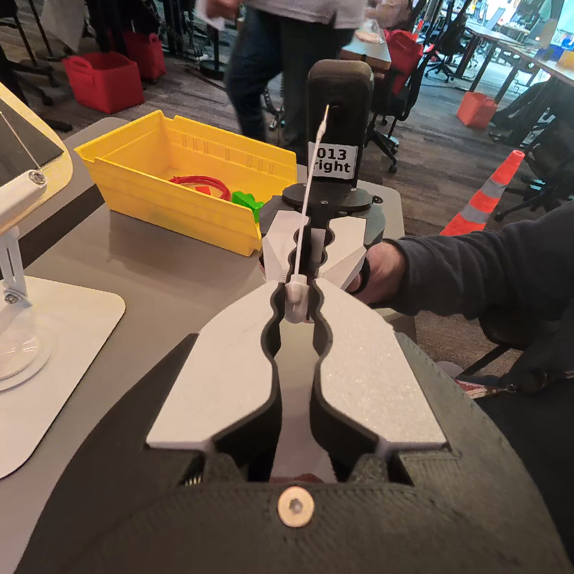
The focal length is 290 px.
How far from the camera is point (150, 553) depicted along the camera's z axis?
4.2 cm

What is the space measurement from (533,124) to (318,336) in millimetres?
4817

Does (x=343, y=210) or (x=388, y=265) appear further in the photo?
(x=388, y=265)

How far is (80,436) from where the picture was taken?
0.289m

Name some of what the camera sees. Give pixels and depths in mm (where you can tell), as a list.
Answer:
- grey desk (162,279): 441 mm
- green block (246,201)
- yellow plastic bin (147,193): 463 mm

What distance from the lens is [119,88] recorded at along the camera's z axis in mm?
2335

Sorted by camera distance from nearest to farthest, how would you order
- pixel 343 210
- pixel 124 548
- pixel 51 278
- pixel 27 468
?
pixel 124 548, pixel 343 210, pixel 27 468, pixel 51 278

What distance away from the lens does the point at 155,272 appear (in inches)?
17.67

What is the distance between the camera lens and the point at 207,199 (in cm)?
42.8

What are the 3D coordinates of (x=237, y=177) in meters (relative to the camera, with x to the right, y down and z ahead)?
(-0.101, -0.225, 0.619)

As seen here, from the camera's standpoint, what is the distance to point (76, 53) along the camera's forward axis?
286.0 centimetres

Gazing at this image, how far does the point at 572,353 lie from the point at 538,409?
68 millimetres

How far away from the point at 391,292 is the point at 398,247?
50 millimetres

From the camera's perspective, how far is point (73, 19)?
8.777 feet

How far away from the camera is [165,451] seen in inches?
2.38

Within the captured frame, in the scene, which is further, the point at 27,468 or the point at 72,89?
the point at 72,89

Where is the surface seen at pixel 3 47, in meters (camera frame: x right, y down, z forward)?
(-2.580, -2.176, 2.906)

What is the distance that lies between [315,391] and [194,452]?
0.102ft
